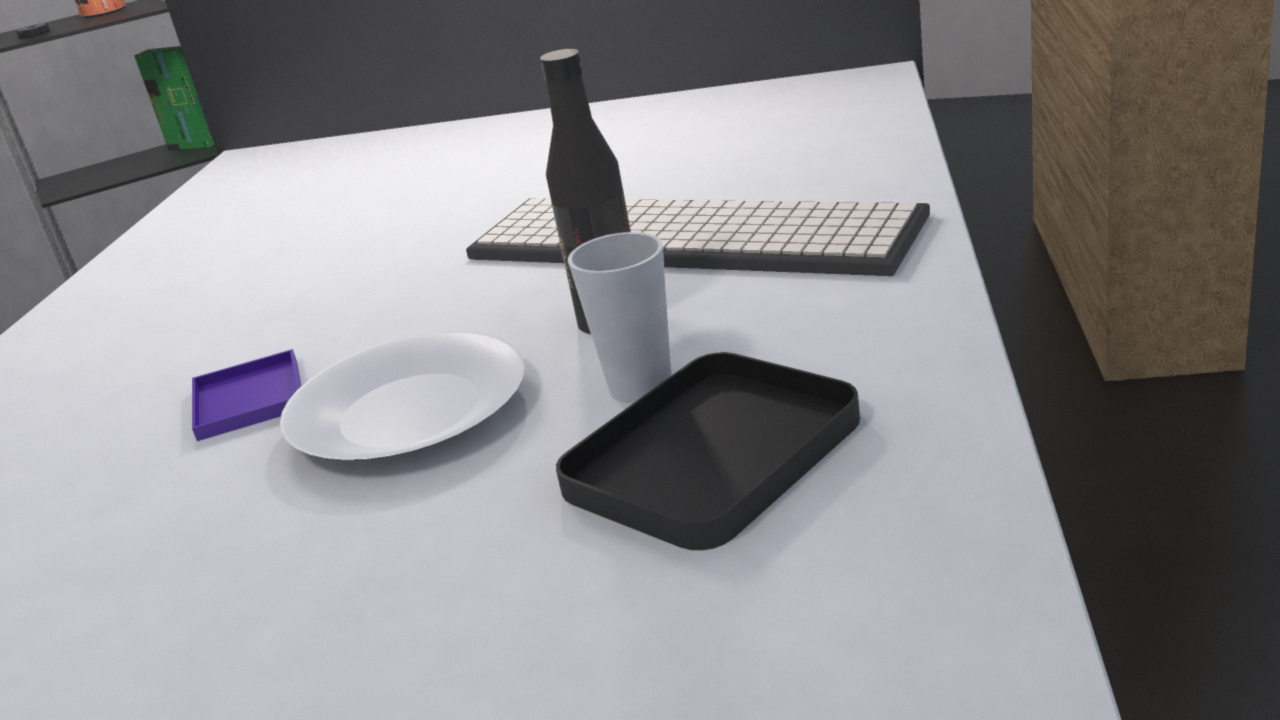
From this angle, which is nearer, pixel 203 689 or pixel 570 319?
pixel 203 689

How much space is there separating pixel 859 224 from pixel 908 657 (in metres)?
0.541

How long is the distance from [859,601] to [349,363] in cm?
51.2

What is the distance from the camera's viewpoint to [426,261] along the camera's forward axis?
123.4 centimetres

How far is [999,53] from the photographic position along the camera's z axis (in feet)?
12.693

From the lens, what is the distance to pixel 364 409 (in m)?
0.966

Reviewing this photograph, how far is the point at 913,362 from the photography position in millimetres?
896

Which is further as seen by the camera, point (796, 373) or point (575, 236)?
point (575, 236)

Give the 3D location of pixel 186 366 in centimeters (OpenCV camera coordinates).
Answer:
(-41.4, 0.6, 110.5)

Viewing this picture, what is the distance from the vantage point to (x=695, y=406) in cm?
88.7

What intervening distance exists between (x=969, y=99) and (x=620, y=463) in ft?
11.216

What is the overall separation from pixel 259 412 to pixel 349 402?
0.242 ft

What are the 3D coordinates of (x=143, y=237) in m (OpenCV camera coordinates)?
(-0.596, -0.147, 1.454)

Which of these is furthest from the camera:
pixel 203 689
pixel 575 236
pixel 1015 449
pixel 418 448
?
pixel 575 236

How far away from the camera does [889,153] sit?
1.287 m

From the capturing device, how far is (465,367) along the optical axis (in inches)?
39.10

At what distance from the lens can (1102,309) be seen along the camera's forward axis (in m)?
2.303
